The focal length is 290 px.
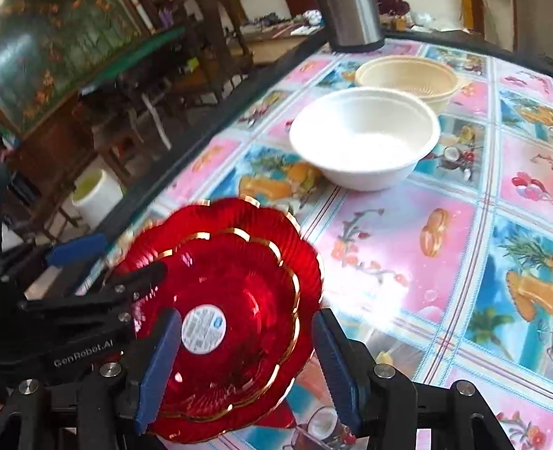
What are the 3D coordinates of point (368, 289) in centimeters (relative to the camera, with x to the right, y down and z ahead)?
(7.2, 4.9, 21.5)

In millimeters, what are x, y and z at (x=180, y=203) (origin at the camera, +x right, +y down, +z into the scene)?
(-115, -27, 340)

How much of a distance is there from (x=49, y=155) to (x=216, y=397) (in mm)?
2933

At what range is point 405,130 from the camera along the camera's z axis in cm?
28.4

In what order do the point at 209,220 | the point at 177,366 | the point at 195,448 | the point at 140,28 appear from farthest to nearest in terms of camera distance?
1. the point at 140,28
2. the point at 209,220
3. the point at 177,366
4. the point at 195,448

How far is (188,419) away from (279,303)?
0.361ft

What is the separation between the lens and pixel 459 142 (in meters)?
0.280

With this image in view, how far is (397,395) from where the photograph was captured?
0.064m

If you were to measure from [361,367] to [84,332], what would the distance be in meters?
0.121

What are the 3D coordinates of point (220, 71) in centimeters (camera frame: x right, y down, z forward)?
(-26.9, -79.6, 134.3)

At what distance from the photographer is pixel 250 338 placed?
215 millimetres

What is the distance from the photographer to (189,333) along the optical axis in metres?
0.229

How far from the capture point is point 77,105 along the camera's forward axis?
2193 millimetres

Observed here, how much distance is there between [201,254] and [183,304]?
0.160ft

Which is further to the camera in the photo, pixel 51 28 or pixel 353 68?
pixel 51 28

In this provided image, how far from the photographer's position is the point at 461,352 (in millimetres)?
162

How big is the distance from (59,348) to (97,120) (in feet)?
7.587

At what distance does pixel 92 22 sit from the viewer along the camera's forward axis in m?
2.009

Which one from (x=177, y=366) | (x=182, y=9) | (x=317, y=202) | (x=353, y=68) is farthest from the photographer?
(x=182, y=9)

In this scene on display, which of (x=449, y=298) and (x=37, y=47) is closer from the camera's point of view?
(x=449, y=298)

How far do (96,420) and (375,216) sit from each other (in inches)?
9.91

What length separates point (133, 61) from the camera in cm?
136.6

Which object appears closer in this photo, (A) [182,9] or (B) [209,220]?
(B) [209,220]
